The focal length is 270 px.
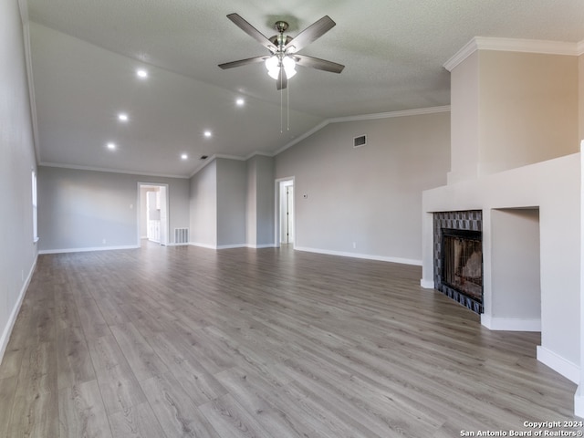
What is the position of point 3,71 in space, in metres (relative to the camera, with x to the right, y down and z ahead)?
(-2.17, -1.11, 2.03)

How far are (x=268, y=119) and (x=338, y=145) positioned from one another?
1.79 meters

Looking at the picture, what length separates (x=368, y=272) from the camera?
4676 mm

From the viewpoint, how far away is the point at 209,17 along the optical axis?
2.90m

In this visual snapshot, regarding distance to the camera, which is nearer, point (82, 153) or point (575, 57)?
point (575, 57)

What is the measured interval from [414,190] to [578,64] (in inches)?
106

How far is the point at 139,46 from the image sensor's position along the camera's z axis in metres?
3.54

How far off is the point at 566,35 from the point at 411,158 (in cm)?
268

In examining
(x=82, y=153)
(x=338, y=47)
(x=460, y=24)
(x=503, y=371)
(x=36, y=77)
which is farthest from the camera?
(x=82, y=153)

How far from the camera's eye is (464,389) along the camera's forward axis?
4.95ft

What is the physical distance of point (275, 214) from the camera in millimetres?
8758

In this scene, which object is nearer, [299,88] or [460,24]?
[460,24]

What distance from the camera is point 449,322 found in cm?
249

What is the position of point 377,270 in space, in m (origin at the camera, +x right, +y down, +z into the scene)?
(1.52, 0.92, 4.81)

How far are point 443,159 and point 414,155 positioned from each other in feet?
1.68

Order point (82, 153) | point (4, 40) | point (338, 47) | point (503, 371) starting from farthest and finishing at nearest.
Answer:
point (82, 153) > point (338, 47) > point (4, 40) > point (503, 371)

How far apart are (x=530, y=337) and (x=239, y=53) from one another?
4.31 metres

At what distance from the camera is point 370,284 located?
388 centimetres

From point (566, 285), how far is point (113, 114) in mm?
6834

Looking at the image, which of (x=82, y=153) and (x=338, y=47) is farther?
(x=82, y=153)

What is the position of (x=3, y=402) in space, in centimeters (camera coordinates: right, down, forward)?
(-150, 96, 140)

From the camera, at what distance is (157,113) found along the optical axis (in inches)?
216

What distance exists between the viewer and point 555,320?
68.1 inches
